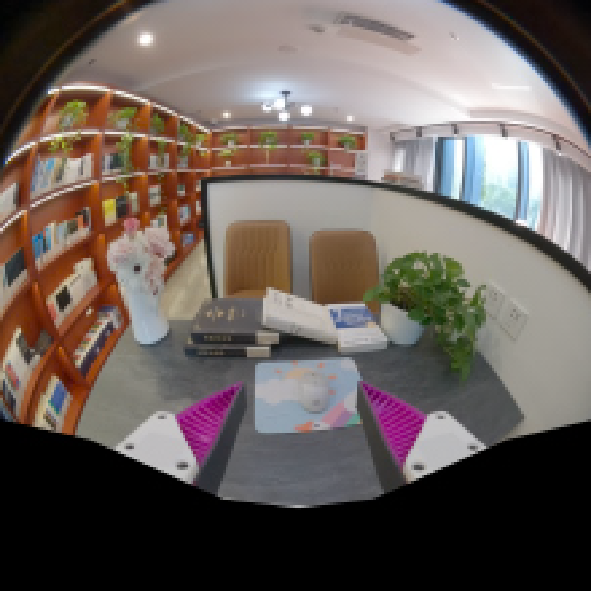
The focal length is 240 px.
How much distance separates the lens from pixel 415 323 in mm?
590

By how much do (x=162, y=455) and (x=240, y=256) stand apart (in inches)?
55.97

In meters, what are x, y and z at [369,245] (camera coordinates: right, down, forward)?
(0.420, -0.283, 1.274)

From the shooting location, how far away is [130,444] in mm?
62

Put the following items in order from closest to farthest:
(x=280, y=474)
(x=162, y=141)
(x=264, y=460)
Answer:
(x=280, y=474), (x=264, y=460), (x=162, y=141)

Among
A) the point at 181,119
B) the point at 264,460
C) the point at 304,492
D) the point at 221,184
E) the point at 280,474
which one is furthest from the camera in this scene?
the point at 181,119

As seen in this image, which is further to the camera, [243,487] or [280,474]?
[280,474]

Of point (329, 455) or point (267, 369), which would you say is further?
point (267, 369)

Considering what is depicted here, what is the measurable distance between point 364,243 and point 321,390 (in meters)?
0.99

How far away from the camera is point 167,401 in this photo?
44.3 centimetres

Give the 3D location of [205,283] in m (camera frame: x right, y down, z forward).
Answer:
(-1.133, -0.153, 2.812)

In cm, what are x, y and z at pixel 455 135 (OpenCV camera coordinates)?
(211.3, -212.7, 195.5)

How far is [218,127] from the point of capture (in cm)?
357.7

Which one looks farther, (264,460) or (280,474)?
(264,460)

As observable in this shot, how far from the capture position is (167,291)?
256.0 cm

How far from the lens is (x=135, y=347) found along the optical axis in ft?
1.90

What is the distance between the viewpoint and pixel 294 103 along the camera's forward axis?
2.10 meters

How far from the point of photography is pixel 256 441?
0.39 m

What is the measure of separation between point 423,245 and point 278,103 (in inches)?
89.96

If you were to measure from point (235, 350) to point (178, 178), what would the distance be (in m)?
3.61

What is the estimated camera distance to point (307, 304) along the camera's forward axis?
0.71 m

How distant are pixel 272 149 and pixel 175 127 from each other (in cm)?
220.3

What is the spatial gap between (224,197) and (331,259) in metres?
0.81
